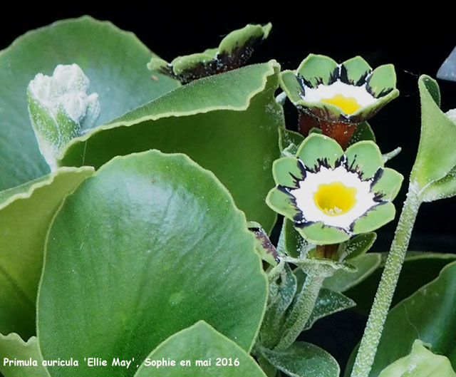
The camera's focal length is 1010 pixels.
Find the true width of the large green leaf at (x=206, y=133). Use cm. No need to be exact.
4

how far is the green petal at (x=323, y=234) from the fuzzy small leaf at (x=353, y=277) in real life
Use cm. No need to be exact.
6

